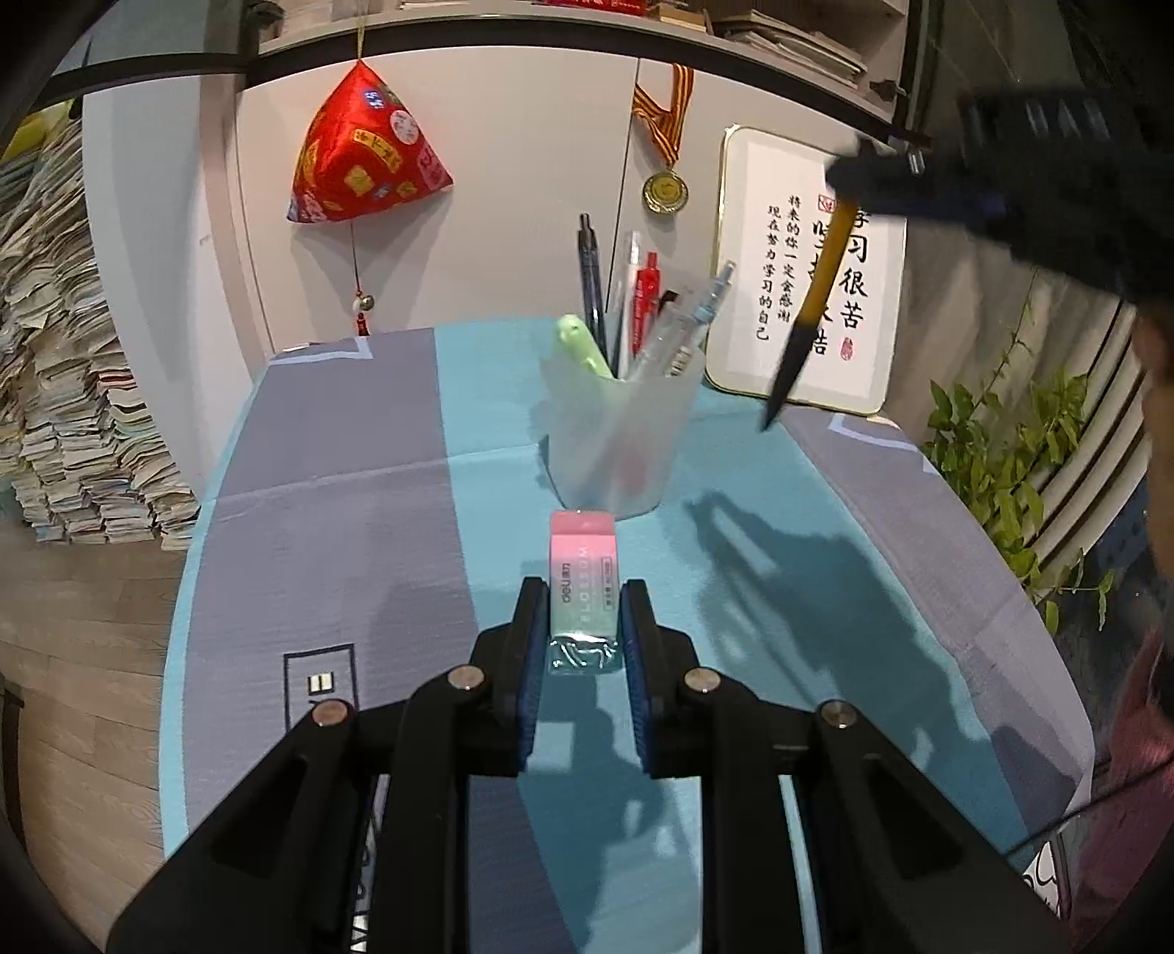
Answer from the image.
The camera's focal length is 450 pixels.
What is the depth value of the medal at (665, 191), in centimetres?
Approx. 52.1 centimetres.

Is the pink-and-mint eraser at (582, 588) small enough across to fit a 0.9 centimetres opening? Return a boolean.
False

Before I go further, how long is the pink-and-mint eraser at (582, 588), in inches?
Approx. 1.8 inches.

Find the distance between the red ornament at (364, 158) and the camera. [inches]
Approx. 12.0 inches.

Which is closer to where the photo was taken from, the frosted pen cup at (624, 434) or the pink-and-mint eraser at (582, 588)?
The pink-and-mint eraser.

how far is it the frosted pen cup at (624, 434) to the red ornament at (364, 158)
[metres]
Approx. 0.376 metres.

